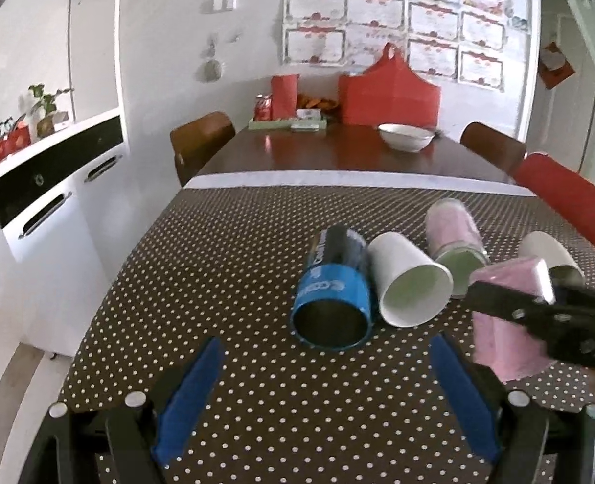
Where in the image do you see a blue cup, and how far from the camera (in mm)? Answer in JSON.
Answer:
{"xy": [332, 291], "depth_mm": 234}

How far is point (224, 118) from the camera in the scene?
108.8cm

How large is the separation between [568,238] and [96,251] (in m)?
1.626

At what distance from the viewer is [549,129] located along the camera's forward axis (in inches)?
65.53

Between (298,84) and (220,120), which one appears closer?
(220,120)

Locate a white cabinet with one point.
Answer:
[44, 202]

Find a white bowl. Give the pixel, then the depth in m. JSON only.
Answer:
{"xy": [405, 137], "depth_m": 0.784}

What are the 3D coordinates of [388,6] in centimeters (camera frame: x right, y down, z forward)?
(37.7, -107.7, 100.7)

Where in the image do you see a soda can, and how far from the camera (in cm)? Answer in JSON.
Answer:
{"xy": [263, 107], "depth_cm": 112.3}

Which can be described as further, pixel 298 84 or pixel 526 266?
pixel 298 84

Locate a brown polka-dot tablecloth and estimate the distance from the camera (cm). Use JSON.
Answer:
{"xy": [235, 281], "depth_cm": 33.7}

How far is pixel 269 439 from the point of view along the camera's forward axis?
18.4cm

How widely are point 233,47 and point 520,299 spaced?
1.432m

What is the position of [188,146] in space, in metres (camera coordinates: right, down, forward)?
(-0.332, -0.288, 0.834)

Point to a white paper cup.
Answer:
(408, 279)

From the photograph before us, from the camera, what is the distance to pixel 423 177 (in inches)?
24.82

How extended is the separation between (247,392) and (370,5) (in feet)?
4.823

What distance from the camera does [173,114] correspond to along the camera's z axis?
4.292 feet

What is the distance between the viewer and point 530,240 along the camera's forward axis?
0.989ft

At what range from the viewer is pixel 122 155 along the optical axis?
52.55 inches

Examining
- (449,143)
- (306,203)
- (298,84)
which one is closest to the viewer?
(306,203)

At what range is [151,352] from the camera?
25.2 centimetres

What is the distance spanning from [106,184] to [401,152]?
1.286 m
